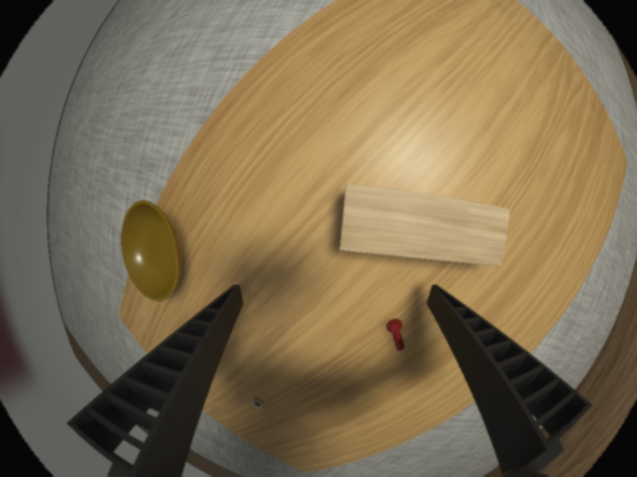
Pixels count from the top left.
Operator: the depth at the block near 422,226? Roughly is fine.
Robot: 103 mm
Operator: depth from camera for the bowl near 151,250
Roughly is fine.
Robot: 160 mm
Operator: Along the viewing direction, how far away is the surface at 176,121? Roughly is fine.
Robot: 142 mm
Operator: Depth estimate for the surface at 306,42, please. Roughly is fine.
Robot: 117 mm
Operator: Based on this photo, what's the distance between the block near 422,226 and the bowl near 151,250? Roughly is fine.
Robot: 211 mm
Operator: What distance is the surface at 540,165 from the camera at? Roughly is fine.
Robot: 100 mm
